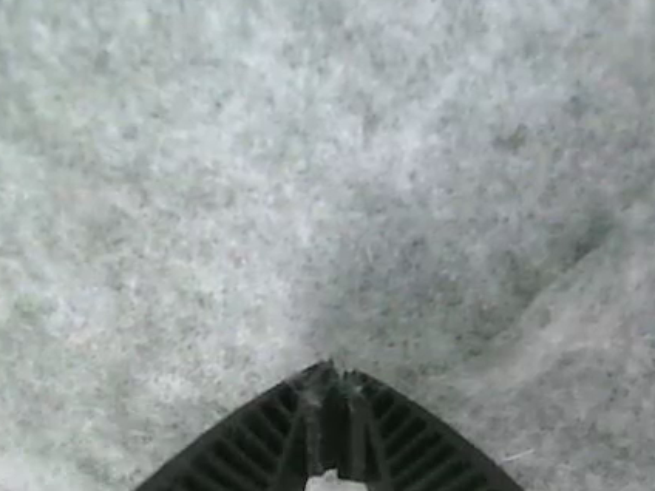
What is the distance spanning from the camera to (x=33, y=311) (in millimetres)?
120

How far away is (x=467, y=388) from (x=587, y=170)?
0.042 m

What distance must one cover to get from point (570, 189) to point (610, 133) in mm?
11

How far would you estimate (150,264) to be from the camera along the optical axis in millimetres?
118

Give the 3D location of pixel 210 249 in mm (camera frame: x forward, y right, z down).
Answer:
(117, -19, 1)

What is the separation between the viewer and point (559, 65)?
0.107m

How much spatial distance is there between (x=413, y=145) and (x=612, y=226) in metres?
0.035

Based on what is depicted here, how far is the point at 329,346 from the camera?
0.393ft

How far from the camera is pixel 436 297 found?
0.117m

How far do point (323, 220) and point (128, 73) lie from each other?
0.121 ft

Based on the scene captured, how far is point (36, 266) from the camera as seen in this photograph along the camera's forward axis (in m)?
0.118

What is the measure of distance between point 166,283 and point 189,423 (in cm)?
2.6

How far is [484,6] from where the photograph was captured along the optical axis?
10.6cm

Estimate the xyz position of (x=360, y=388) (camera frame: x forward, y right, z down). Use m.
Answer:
(0.113, 0.005, 0.023)

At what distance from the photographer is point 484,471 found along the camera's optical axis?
9.6 centimetres

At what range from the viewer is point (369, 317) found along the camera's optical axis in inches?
4.65

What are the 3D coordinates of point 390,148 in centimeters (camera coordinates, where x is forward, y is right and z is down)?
(11.2, 1.0, -1.5)
